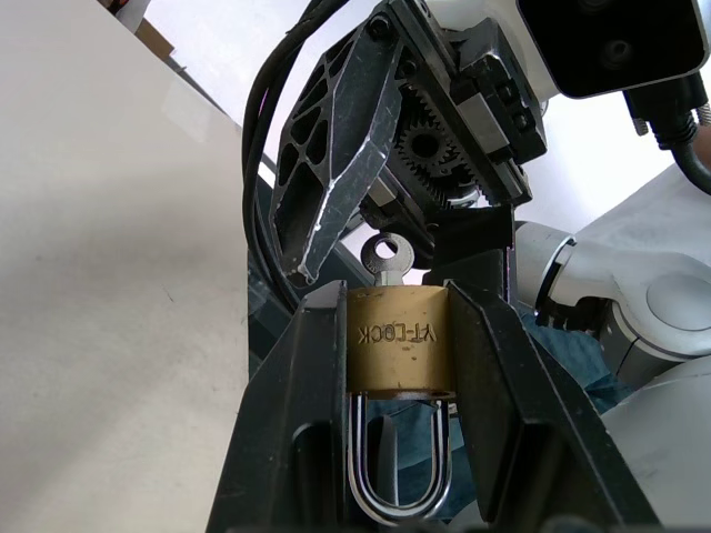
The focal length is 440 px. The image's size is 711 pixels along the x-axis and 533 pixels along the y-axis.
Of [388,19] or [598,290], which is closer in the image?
[388,19]

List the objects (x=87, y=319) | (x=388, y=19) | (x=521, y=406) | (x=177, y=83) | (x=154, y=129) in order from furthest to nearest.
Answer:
(x=177, y=83)
(x=154, y=129)
(x=87, y=319)
(x=388, y=19)
(x=521, y=406)

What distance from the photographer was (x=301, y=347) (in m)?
0.075

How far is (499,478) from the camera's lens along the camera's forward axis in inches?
2.53

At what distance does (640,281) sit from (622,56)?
0.609ft

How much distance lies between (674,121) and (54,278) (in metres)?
0.303

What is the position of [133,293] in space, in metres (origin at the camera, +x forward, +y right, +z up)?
(0.294, -0.146, -0.015)

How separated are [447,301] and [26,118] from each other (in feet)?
1.178

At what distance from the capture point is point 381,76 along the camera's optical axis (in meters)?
0.110

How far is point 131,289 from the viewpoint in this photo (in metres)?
0.295

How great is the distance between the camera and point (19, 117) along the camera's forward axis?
0.311 metres

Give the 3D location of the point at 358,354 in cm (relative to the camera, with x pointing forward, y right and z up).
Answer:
(8.9, 0.1, -1.7)

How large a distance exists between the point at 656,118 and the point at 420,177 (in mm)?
74

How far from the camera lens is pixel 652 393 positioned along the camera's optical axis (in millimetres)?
229

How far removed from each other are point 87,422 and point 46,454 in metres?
0.024

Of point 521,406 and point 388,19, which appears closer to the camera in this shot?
point 521,406

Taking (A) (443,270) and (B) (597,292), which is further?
(B) (597,292)

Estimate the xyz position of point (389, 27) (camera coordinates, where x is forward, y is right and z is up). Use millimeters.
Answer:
(112, 10, 63)

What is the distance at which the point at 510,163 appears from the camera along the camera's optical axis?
13.4 cm

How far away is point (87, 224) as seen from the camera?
30.0 cm

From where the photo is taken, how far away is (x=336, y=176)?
9.0 centimetres

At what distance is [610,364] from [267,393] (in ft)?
0.913

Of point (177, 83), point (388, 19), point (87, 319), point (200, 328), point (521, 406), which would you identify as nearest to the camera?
point (521, 406)
